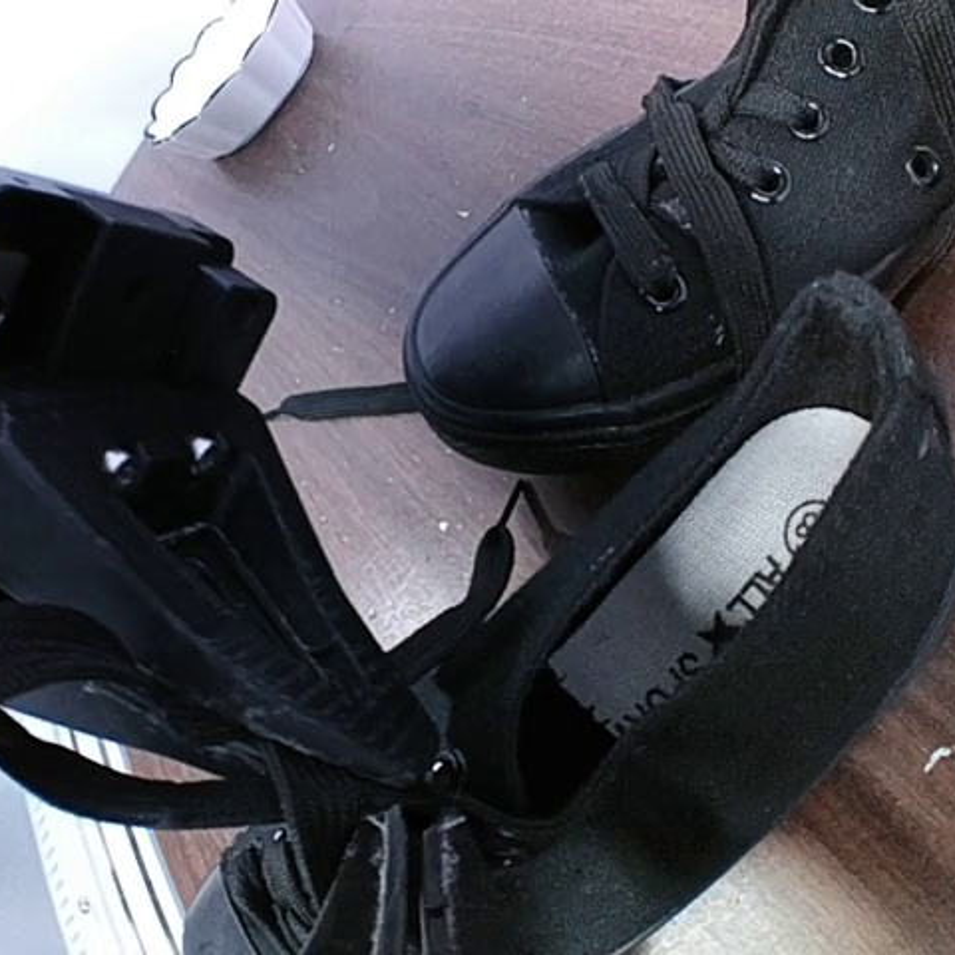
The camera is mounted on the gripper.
In pixel coordinates, is x of the shoe at (x=858, y=128) minus x of the insole at (x=703, y=581) positive or negative?
A. positive B. negative
A
If the shoe at (x=858, y=128) should be pushed away from the insole at (x=703, y=581), do the fingers go on its left or right side in the camera image?
A. left B. right
A
Reading the image from its top edge downward, does the insole at (x=703, y=581) come before the shoe at (x=858, y=128)?
A. yes B. no
B
Which side of centre would the white bowl at (x=247, y=60) appear on in a copy of this photo wrongly mirrored left-to-right once, left or right?
A. right B. left
A
Going from the bottom of the image toward the top, which do you get to later: the shoe at (x=858, y=128) or the insole at (x=703, y=581)?
A. the shoe B. the insole
A
Suppose the image is cut down the middle and the two halves trade places. Would the part of the white bowl at (x=247, y=60) then sit in the left-hand half?
A. no B. yes
A
